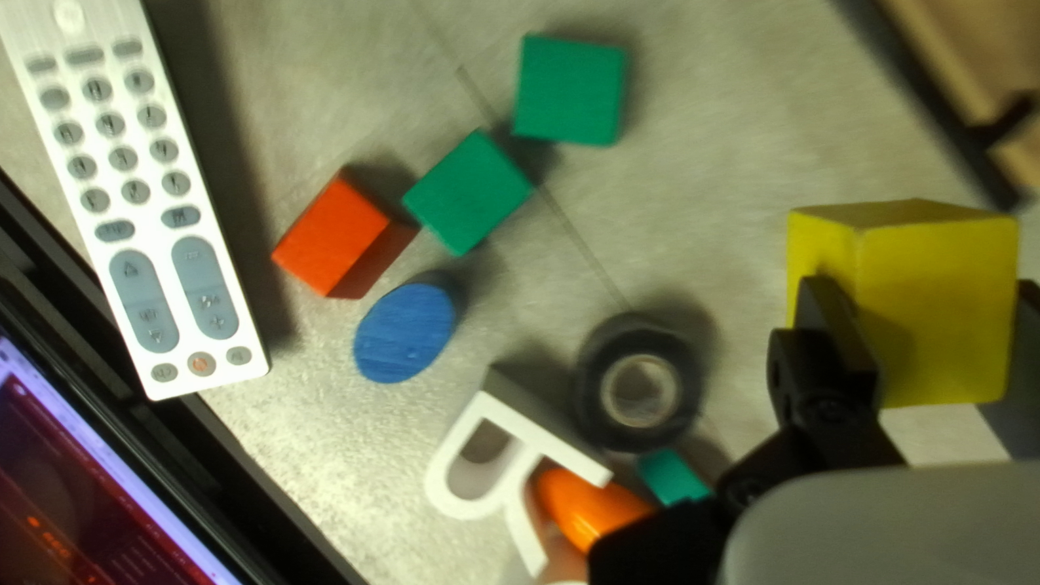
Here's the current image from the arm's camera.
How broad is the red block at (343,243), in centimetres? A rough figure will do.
about 4 cm

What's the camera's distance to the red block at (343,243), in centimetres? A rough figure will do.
about 27 cm

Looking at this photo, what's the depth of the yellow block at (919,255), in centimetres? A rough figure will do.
about 14 cm

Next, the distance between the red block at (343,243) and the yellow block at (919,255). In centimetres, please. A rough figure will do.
about 21 cm

